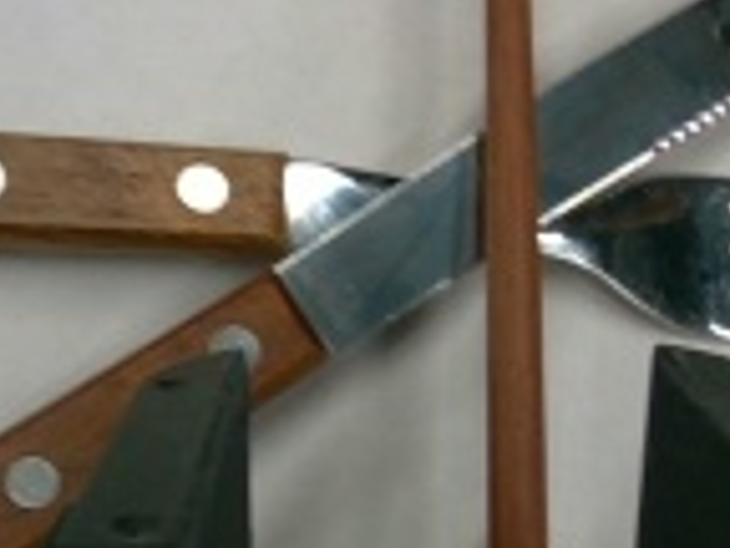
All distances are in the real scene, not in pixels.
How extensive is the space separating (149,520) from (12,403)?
7.1 cm

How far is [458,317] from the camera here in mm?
150

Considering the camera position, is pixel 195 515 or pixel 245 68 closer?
pixel 195 515

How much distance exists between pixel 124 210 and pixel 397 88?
4.6cm

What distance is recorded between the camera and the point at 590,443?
0.484 ft

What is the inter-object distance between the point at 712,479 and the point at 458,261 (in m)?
0.059

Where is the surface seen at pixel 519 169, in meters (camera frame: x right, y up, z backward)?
(0.019, 0.013, -0.140)

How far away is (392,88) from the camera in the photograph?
6.26 inches

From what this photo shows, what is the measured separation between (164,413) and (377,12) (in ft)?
0.294

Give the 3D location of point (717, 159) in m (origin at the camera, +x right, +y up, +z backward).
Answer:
(0.052, 0.017, -0.164)

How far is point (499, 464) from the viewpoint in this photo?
0.127 metres

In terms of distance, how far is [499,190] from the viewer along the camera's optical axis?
139 millimetres

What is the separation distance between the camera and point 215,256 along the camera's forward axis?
140 millimetres

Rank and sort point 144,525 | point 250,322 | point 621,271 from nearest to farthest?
point 144,525 → point 250,322 → point 621,271

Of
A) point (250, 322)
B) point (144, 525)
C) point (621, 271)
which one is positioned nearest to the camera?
point (144, 525)

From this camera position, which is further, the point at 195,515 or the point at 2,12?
the point at 2,12

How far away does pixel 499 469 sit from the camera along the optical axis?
0.418 ft

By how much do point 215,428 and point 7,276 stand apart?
0.066 m

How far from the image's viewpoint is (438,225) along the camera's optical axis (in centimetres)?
14.2

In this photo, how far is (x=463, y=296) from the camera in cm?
15.1

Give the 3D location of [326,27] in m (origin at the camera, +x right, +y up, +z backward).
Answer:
(-0.005, 0.035, -0.160)

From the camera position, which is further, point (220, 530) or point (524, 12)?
point (524, 12)
